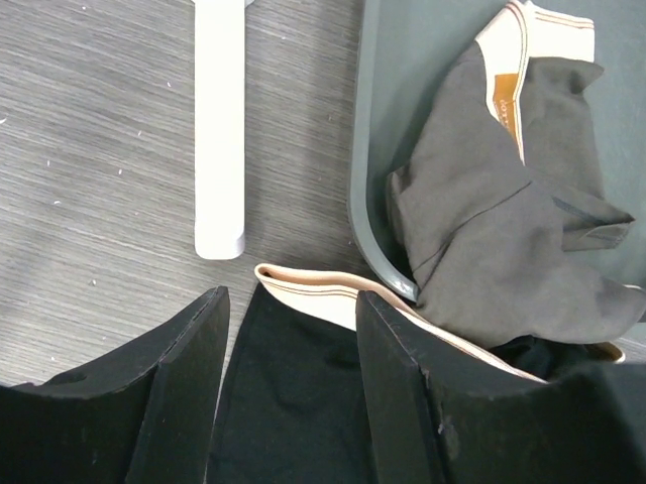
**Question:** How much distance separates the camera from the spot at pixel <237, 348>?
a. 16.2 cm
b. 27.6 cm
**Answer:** b. 27.6 cm

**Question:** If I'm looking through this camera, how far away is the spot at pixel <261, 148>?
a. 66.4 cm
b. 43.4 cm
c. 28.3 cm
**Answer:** c. 28.3 cm

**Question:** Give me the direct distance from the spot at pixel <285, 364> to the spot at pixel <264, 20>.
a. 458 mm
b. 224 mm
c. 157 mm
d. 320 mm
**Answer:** b. 224 mm

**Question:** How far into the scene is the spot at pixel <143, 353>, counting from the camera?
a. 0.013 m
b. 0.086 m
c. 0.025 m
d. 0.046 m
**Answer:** b. 0.086 m

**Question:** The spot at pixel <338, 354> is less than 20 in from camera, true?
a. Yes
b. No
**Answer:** a. Yes

